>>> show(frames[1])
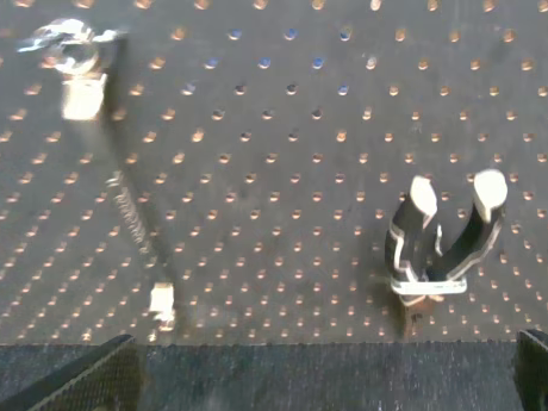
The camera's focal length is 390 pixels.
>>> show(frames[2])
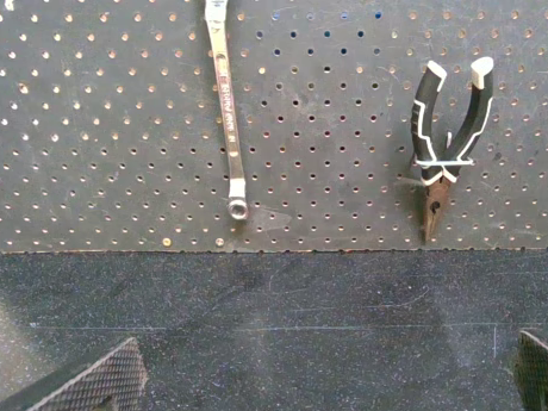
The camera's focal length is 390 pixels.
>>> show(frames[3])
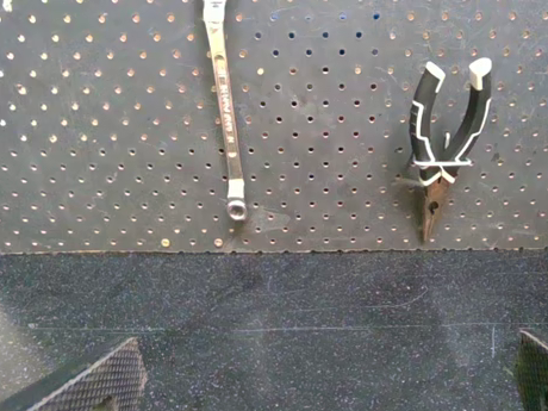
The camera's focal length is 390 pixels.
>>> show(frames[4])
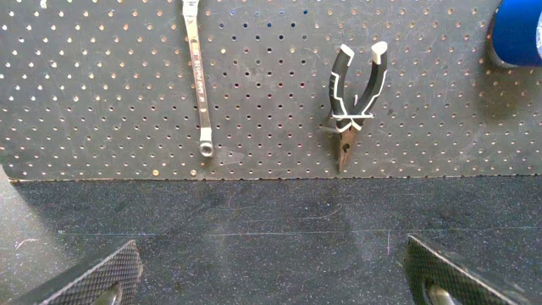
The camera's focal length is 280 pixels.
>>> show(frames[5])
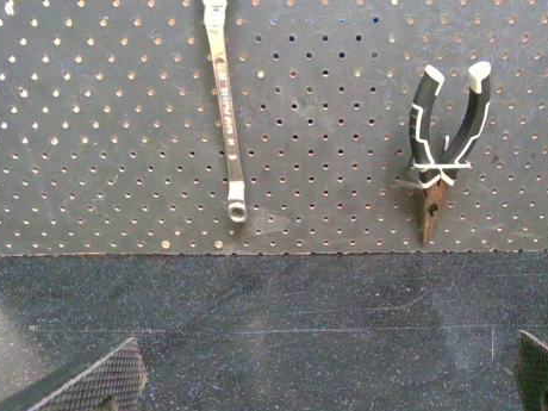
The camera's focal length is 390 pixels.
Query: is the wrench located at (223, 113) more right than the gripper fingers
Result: No.
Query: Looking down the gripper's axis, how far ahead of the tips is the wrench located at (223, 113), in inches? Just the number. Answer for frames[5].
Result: 9.4
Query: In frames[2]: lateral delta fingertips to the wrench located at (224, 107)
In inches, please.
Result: left: 3.6
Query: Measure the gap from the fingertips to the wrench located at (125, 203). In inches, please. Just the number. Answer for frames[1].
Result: 7.0
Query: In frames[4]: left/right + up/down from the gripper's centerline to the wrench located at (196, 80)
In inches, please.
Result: left: 3.7, up: 0.3
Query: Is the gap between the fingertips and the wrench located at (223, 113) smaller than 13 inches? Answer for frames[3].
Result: Yes.
